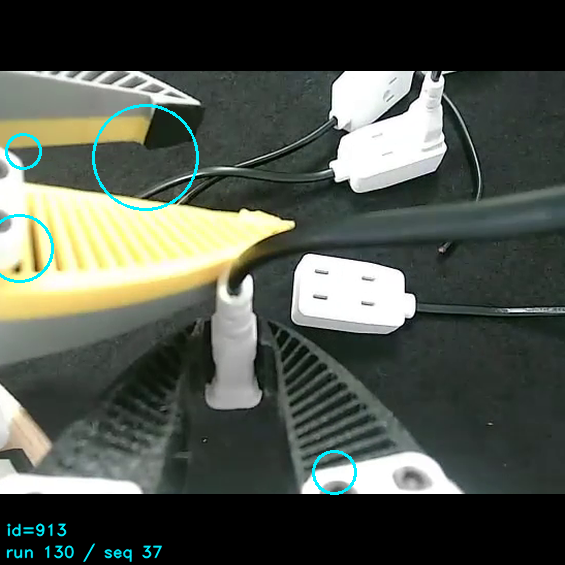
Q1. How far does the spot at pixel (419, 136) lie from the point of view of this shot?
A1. 23.3 centimetres

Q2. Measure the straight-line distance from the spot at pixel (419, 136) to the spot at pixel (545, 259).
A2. 8.6 centimetres

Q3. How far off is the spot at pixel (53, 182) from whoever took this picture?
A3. 25.5 centimetres

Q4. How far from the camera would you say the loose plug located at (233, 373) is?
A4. 12.4 centimetres

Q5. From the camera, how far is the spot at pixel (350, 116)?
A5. 24.9 centimetres

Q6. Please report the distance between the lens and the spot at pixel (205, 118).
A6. 26.9 centimetres

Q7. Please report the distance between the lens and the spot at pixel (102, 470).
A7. 8.0 centimetres

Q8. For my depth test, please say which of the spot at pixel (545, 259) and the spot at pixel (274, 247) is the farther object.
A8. the spot at pixel (545, 259)

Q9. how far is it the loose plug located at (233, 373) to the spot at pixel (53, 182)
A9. 19.1 centimetres

